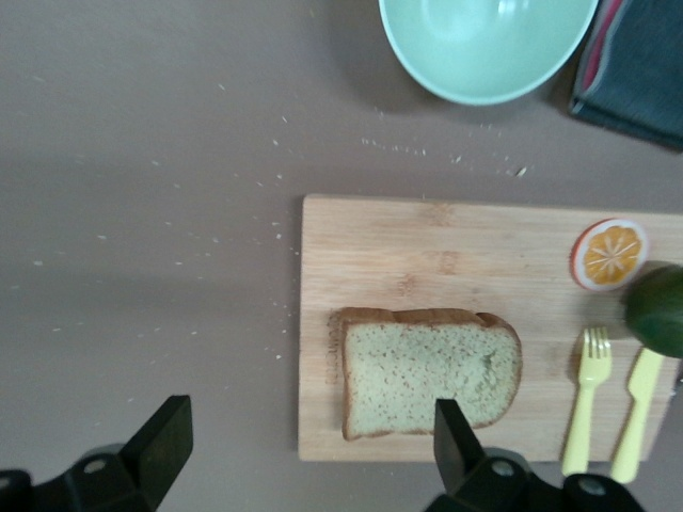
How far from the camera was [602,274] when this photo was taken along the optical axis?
0.314m

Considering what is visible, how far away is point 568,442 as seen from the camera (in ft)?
1.211

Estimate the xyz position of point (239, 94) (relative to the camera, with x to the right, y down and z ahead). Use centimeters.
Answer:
(-7.1, -11.1, 27.8)

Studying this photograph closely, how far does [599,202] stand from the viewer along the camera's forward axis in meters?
0.314

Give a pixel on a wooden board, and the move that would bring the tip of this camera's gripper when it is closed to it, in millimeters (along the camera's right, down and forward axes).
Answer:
(448,248), offset (88, -67, 143)

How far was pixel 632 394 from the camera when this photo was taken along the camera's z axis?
0.354m

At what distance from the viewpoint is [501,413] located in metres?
0.338

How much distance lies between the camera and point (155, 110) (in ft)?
0.916

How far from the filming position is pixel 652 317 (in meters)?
0.288

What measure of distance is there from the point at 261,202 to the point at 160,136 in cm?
8.2

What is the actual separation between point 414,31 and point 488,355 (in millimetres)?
236

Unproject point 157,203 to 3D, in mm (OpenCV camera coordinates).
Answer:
(-136, -40, 300)

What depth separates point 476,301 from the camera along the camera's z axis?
0.322 m

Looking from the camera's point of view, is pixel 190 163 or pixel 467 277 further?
pixel 467 277

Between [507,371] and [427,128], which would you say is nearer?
[427,128]

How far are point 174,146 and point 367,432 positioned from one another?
266 mm

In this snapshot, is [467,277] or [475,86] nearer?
[475,86]

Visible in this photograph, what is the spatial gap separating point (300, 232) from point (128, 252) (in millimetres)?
131
